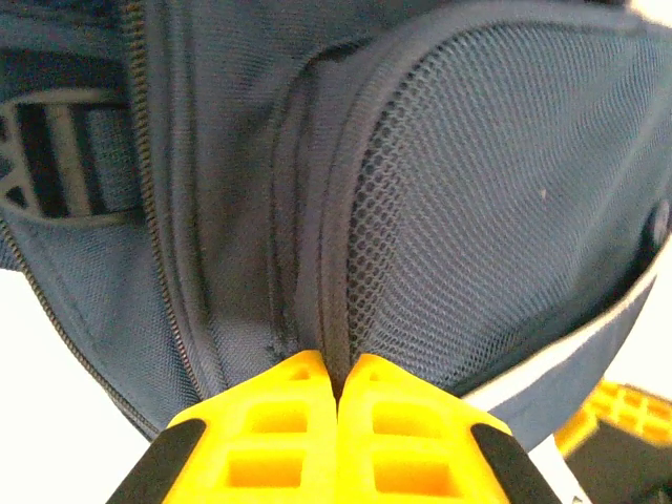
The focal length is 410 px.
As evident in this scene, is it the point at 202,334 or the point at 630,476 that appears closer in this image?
the point at 202,334

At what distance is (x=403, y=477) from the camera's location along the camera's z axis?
61mm

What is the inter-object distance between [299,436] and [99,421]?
0.133m

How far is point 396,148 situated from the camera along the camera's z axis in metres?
0.079

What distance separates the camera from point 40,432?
0.145m

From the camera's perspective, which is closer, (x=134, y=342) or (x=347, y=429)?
(x=347, y=429)

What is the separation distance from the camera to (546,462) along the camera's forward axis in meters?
0.465

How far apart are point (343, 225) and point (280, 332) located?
4.1cm

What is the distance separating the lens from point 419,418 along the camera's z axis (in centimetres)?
7.2

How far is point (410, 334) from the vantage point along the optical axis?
3.92 inches

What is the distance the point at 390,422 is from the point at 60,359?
126 millimetres

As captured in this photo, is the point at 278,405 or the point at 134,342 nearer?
the point at 278,405

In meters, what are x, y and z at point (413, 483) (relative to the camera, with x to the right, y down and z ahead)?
(0.012, 0.035, 0.062)

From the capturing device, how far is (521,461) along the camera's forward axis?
2.22 inches

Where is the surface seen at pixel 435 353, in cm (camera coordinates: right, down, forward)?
(2.7, 2.7, 10.9)

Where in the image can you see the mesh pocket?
(494,210)

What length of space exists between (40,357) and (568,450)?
258mm

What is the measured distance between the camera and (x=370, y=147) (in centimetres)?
7.7
